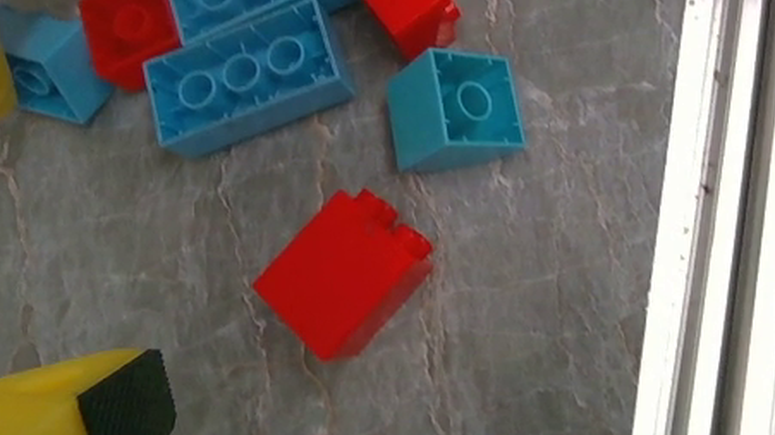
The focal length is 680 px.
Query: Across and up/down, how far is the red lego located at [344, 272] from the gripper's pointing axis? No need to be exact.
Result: 0.04 m to the left / 0.05 m down
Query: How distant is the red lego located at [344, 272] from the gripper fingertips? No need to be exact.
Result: 0.11 m
